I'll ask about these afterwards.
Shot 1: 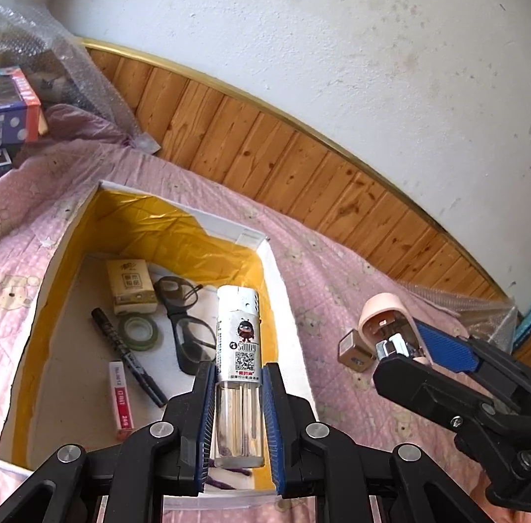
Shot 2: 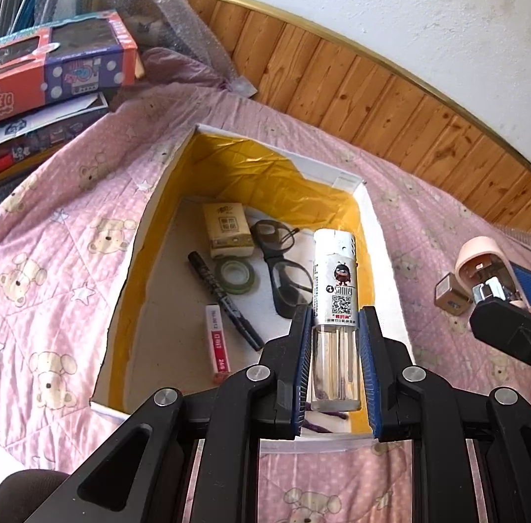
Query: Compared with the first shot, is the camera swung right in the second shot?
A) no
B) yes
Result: A) no
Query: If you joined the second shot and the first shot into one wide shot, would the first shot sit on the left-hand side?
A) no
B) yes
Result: A) no
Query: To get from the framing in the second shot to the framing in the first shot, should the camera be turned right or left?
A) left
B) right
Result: B) right
